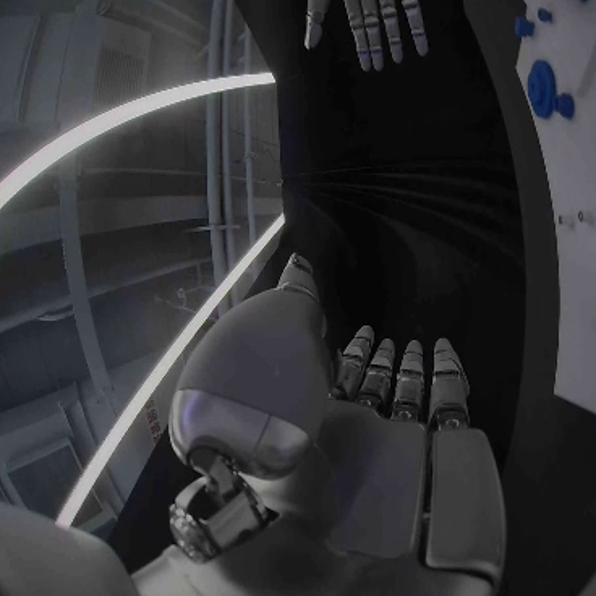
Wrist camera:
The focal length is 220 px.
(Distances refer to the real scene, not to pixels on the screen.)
The distance separating the spot at pixel (144, 63) and the spot at pixel (136, 361) is roughly 2.40 metres.
The distance separating the spot at pixel (172, 195) and the spot at pixel (232, 148) is roughly 0.69 metres.
The distance separating the spot at pixel (196, 200) and the spot at pixel (131, 315) is roughly 1.07 metres.
Along the camera's viewing axis, the spot at pixel (232, 148) is 1.93 metres out.
The spot at pixel (196, 200) has a depth from the camera of 1.94 metres.
Along the camera's viewing axis, the spot at pixel (144, 63) is 1.37 metres out.
The spot at pixel (136, 361) lies at roughly 1.90 metres from the camera.
